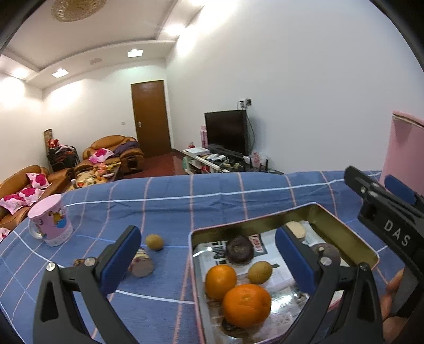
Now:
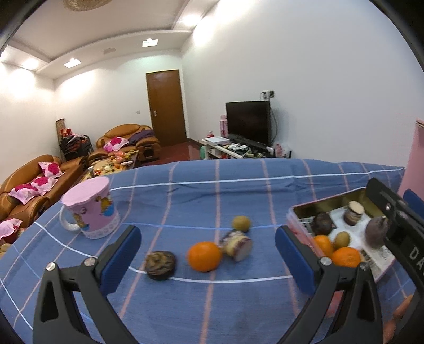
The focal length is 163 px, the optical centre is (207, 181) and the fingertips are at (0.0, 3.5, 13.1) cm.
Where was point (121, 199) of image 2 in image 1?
[76, 213]
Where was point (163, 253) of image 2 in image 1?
[83, 261]
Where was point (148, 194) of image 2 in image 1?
[94, 210]
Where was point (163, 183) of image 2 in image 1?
[105, 200]
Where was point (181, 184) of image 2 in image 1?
[117, 201]
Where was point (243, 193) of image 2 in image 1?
[166, 212]
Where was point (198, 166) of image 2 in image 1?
[133, 185]
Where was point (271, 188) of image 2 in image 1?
[193, 206]
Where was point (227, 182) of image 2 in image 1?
[153, 201]
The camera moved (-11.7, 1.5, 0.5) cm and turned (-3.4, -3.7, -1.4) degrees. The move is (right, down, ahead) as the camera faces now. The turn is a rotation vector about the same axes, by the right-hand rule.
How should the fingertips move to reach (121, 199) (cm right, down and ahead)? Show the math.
Match in image 1: (76, 213)
Lens distortion: too large to triangulate
Depth by eye ≈ 31.8 cm
Right of the camera ≈ -18.7 cm
Down from the camera ≈ 4.1 cm
Offset = (right, down, depth) − fingertips = (-18.7, 4.1, 31.8) − (0.0, 3.5, 13.1) = (-18.7, 0.6, 18.7) cm
Between the fingers? no
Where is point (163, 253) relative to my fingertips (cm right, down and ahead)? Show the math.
Match in image 1: (83, 261)
Lens distortion: too large to triangulate
Depth by eye ≈ 17.5 cm
Right of the camera ≈ -5.2 cm
Down from the camera ≈ 8.7 cm
Offset = (right, down, depth) − fingertips = (-5.2, 8.7, 17.5) − (0.0, 3.5, 13.1) = (-5.2, 5.2, 4.4) cm
Between the fingers? no
